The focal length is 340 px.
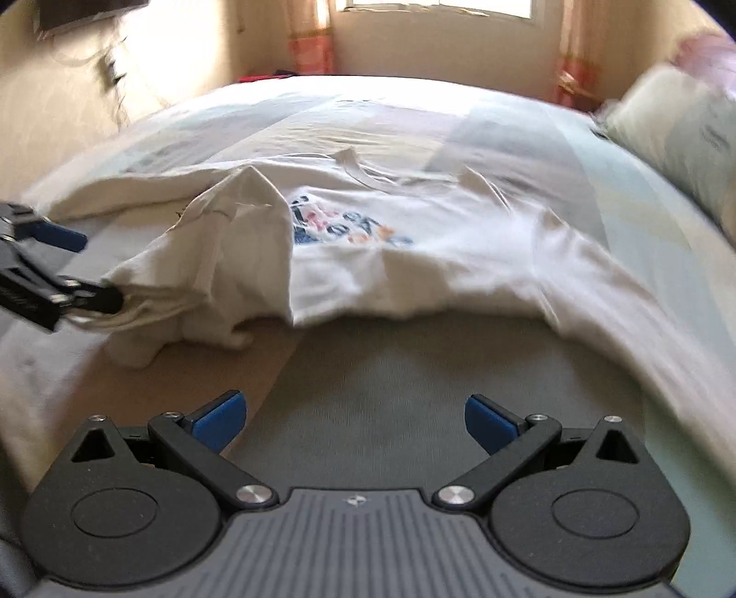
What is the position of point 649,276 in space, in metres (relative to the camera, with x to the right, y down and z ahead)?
(0.303, -0.041, 0.257)

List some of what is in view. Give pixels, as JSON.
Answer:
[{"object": "pillow", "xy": [680, 137]}]

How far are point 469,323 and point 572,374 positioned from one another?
8.2 centimetres

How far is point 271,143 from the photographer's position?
1.665 ft

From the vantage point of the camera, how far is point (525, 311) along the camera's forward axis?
8.72 inches

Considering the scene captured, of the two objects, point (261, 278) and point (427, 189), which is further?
point (427, 189)

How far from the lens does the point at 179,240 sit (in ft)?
0.609

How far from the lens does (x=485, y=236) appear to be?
0.957 feet

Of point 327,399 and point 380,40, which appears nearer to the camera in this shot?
point 327,399

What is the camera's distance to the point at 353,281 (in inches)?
8.93

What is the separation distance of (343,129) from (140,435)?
59.8 centimetres

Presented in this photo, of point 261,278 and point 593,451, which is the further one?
point 261,278

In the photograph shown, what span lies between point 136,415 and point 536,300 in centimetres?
28.4

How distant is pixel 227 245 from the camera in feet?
0.598

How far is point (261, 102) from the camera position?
0.826 meters

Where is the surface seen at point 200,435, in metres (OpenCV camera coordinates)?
(-0.048, 0.037, 0.094)

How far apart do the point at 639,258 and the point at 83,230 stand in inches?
28.31

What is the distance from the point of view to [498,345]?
21.3cm
